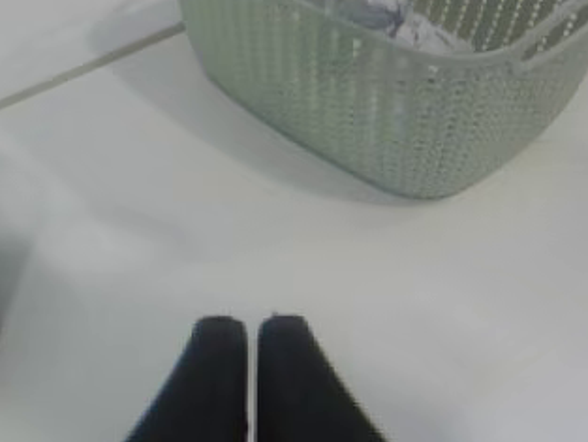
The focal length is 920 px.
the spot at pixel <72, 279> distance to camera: 39.8 cm.
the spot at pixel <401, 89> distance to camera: 38.6 cm.
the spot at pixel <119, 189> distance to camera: 44.2 cm.
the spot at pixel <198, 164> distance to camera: 45.7 cm.
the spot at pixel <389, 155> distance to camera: 41.7 cm.
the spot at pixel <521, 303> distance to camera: 39.9 cm.
